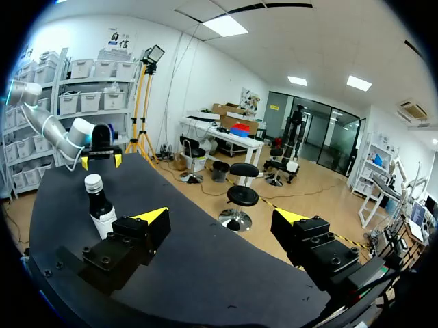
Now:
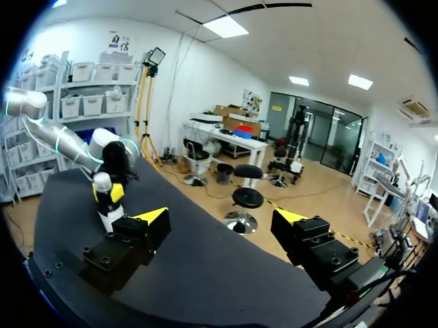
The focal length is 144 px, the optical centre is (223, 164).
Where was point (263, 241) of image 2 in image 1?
[257, 239]
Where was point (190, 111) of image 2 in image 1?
[187, 108]
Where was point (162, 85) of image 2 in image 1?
[160, 82]
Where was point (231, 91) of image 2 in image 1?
[229, 89]
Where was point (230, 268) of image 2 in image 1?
[224, 265]
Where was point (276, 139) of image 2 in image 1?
[273, 138]
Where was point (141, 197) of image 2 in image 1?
[137, 194]
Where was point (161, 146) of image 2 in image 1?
[158, 143]
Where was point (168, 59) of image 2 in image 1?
[167, 56]
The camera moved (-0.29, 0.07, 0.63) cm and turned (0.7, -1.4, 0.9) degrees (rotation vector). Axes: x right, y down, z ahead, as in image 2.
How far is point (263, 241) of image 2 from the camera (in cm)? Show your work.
In image 1: (257, 239)
Lens distortion: too large to triangulate
Depth by eye ≈ 118.3 cm
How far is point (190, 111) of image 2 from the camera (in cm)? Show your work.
In image 1: (187, 108)
Lens distortion: small
Without the rotation = (187, 108) rotated by (-0.7, 1.4, -0.9) degrees = (190, 111)
Parallax in x = 190 − 190 = 0 px, too small to triangulate
Depth by eye ≈ 251.2 cm
